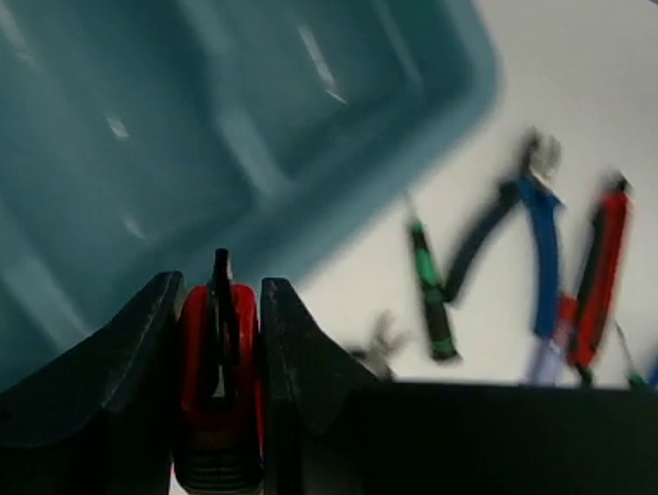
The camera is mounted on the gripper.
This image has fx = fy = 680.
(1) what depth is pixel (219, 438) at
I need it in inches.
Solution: Estimated at 4.4 in.
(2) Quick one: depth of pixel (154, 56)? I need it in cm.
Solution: Estimated at 30.7 cm.
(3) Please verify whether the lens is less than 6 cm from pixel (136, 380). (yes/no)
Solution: no
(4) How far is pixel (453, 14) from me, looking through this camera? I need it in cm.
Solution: It's 34.4 cm away.
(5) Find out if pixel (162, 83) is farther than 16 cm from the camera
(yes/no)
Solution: yes
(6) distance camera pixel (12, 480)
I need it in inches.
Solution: Its depth is about 1.8 in.
